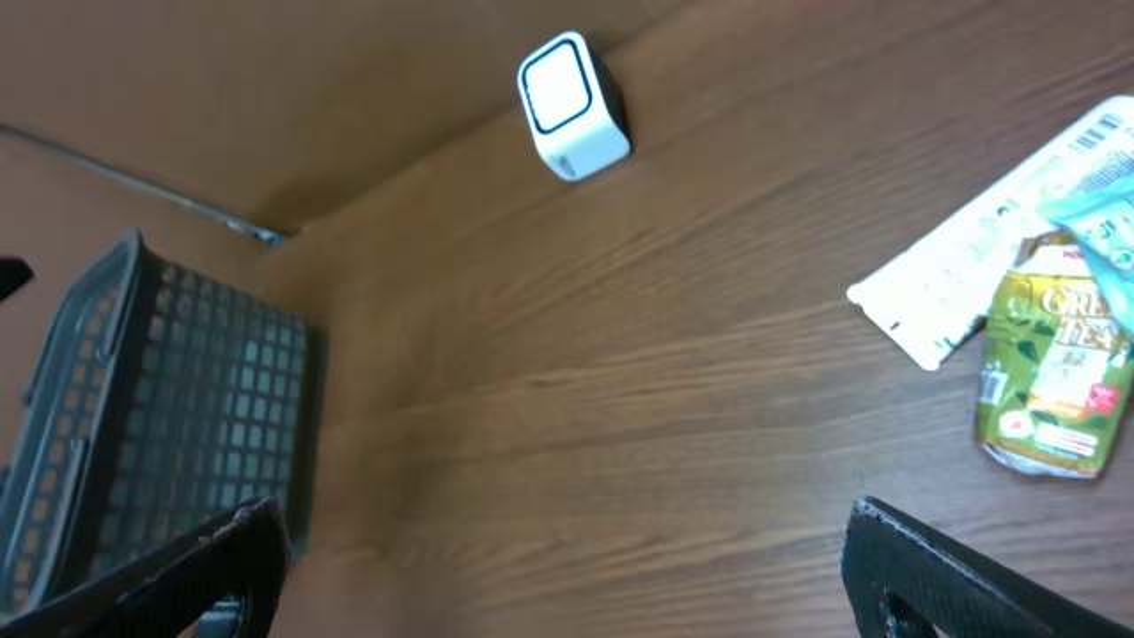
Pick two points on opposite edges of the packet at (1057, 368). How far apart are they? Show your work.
True span ≈ 12.9 cm
Opposite edges: (1045, 474), (1073, 240)
Span in the image = √((1073 − 1045)² + (474 − 240)²) = 236 px
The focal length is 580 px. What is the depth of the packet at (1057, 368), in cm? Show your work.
Depth = focal length × true span / span in the image = 580 × 12.9 / 236 = 31.7 cm
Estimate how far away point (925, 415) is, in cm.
38.6
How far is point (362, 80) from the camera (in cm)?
73.8
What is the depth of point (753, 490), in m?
0.441
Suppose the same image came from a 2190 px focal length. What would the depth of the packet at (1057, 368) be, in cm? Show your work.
Depth = focal length × true span / span in the image = 2190 × 12.9 / 236 = 119.7 cm
